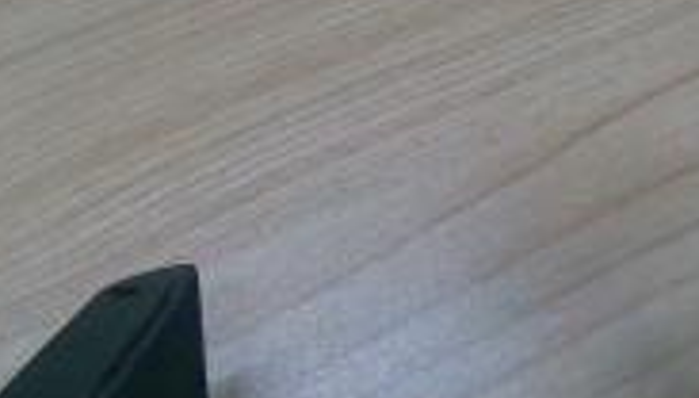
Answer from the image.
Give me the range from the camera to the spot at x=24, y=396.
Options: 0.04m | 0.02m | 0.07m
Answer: 0.07m
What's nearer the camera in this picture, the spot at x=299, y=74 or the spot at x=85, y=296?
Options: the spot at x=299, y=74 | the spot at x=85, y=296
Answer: the spot at x=85, y=296
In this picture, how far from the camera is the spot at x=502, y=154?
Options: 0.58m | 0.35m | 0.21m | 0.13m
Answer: 0.13m
